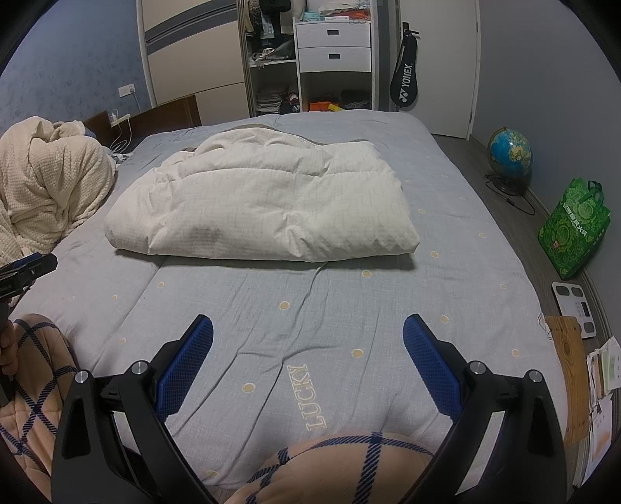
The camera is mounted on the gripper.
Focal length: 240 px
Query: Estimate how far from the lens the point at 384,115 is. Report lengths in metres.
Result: 0.873 metres
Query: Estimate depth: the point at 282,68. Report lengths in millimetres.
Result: 1419 millimetres
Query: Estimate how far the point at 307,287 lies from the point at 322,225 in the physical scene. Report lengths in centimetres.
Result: 8.1 centimetres
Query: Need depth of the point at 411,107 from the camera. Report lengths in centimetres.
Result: 168.2 centimetres
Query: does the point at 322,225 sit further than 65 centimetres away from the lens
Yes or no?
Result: No
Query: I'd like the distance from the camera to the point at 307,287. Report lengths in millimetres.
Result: 296 millimetres
